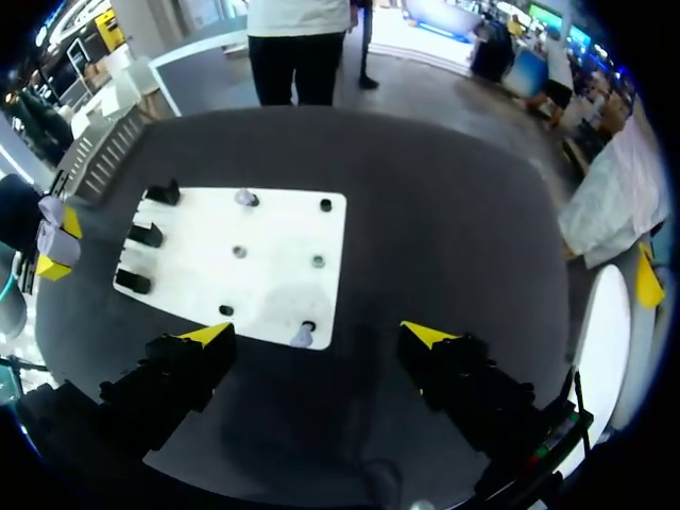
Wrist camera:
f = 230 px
Weighing pixel 335,245 against pixel 189,343 for camera distance, the nearer is pixel 189,343.
Looking at the flat white plastic board at pixel 266,228 and pixel 350,83, the one further back is pixel 350,83.
Between the flat white plastic board at pixel 266,228 and the small black angled stands at pixel 147,235, the distance is 15 cm.
The camera is separated from the small black angled stands at pixel 147,235 by 20 cm.
The direct distance between pixel 311,181 and pixel 335,245 works out to 9 cm.
In this image, the depth of pixel 311,181 is roughly 25 cm.
Ranking pixel 458,101 and pixel 475,296 by depth, the farther comes out as pixel 458,101.
In camera coordinates, pixel 466,309 has a depth of 20 cm.
